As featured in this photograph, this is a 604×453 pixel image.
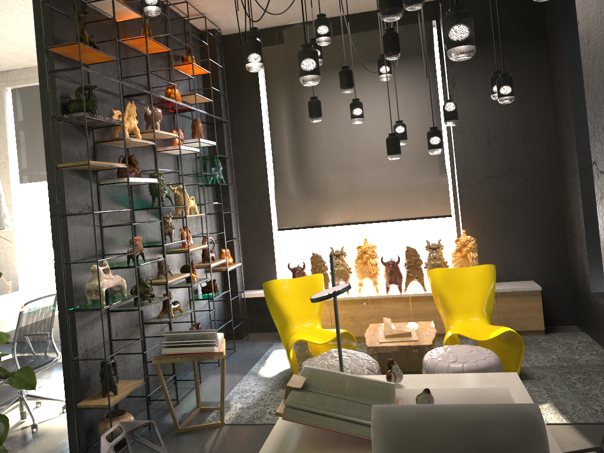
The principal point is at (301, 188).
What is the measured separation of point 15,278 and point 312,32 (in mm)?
4640

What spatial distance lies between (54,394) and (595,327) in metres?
4.83

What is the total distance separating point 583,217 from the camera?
5.19m

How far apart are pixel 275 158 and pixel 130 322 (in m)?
3.01

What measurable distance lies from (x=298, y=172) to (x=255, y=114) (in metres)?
0.95

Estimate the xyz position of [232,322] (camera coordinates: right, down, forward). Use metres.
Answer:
(-0.80, 1.54, 6.00)

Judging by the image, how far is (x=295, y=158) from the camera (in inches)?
264

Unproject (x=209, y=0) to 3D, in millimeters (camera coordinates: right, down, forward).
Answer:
(-1018, -2058, 5716)

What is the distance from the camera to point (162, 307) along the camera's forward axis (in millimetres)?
4748

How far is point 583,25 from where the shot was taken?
4.88 ft

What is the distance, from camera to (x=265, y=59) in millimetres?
6788

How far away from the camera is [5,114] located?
3342 millimetres

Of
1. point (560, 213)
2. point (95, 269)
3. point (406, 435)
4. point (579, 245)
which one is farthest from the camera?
point (560, 213)

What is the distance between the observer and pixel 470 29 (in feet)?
7.33

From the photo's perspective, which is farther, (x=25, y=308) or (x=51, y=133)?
(x=51, y=133)

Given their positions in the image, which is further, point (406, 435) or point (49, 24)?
point (49, 24)

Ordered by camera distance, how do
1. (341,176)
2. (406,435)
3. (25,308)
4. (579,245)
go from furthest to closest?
(341,176) > (579,245) > (25,308) > (406,435)

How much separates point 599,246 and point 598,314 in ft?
2.17

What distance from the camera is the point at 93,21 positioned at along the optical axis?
4.15m

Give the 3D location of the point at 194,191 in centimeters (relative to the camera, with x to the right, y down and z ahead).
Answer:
(-123, 3, 598)

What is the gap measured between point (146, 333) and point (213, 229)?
1966mm

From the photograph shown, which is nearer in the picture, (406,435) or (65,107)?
(406,435)

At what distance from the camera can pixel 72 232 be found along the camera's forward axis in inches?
149
